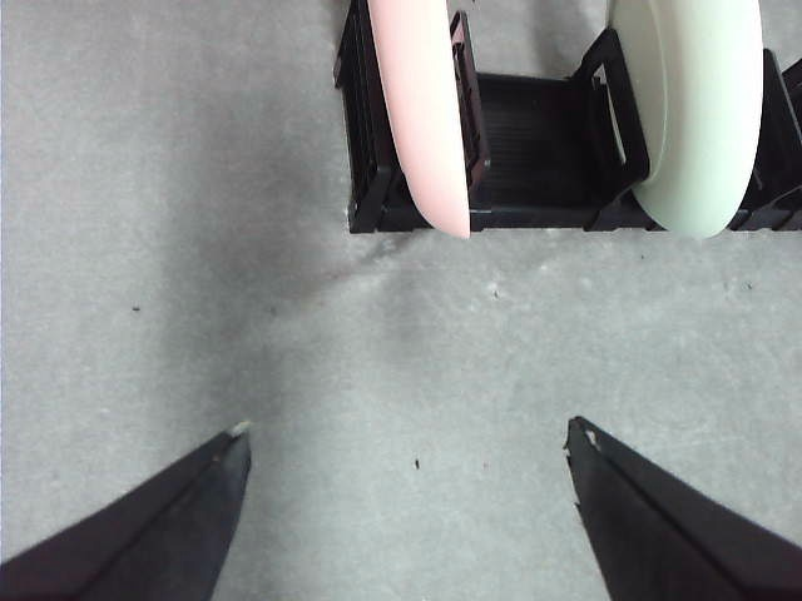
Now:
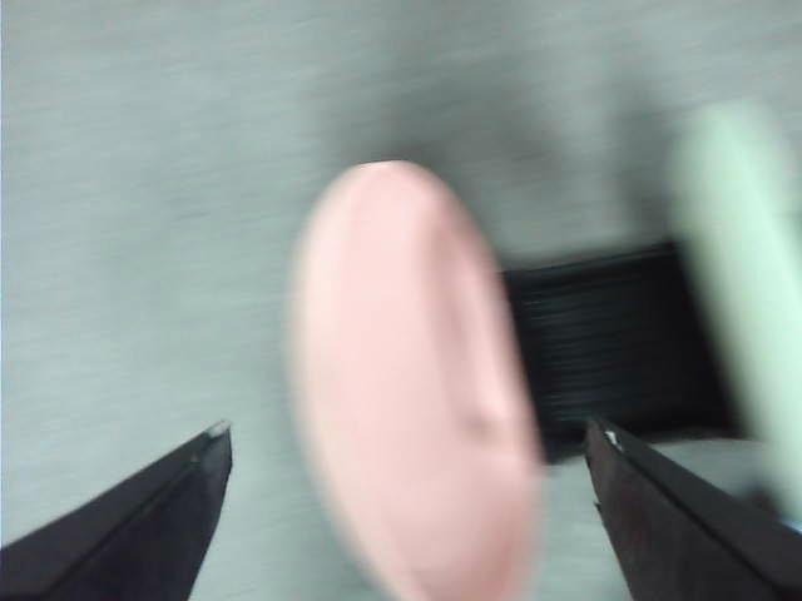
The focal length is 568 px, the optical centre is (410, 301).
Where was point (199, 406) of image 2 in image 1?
[130, 124]
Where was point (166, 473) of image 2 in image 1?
on the gripper
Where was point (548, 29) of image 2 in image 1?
out of view
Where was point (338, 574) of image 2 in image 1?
[269, 300]
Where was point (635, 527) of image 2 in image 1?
on the gripper
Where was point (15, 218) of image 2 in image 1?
out of view
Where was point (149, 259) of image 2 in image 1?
out of view
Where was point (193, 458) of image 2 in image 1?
on the gripper
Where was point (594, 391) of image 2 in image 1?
[514, 175]
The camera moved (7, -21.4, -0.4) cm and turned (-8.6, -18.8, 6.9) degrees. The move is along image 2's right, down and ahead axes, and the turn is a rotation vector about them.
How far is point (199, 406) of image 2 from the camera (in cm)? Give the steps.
Match in image 1: (130, 124)
Lens distortion: small
With the camera's turn undone = (130, 124) rotated by (8.6, 18.8, -6.9) degrees = (305, 72)
Parallax in y = 72 − 406 = -334 px
Pixels from centre = 72 − 301 = -229 px
Depth = (focal length × move down − pixels from centre × move ahead) / parallax = (568 × (-21.4) − (-229) × (-0.4)) / (-334) = (-12155.2 − 91.6) / (-334) = -12246.8 / (-334) = 36.7 cm
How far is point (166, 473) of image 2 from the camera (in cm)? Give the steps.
Match in image 1: it moves with the camera, so can't triangulate
Estimated depth ≈ 9.9 cm
